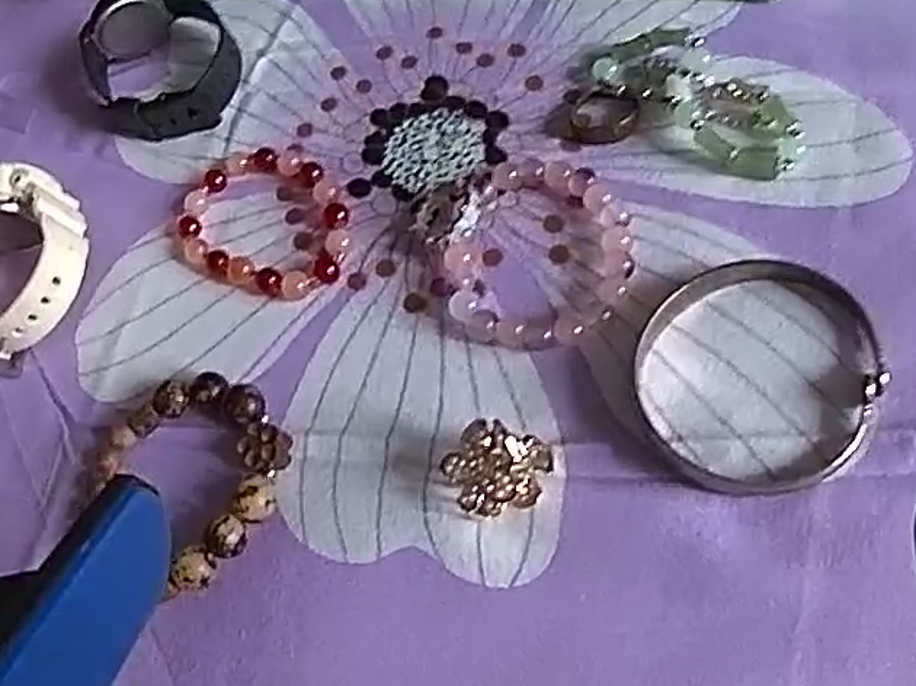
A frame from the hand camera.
**Question:** If a sheet were pulled sideways across the picture so it covered the gold brooch before the black watch, which side would it come from, right or left?
(1) left
(2) right
**Answer:** (2)

**Question:** If the black watch got shoved away from the gold brooch, would it move to the right from the camera's view?
(1) no
(2) yes
**Answer:** (1)

**Question:** Lowering the maximum range of a depth filter until one of the black watch or the gold brooch is dropped, which goes first?
(1) the black watch
(2) the gold brooch
**Answer:** (1)

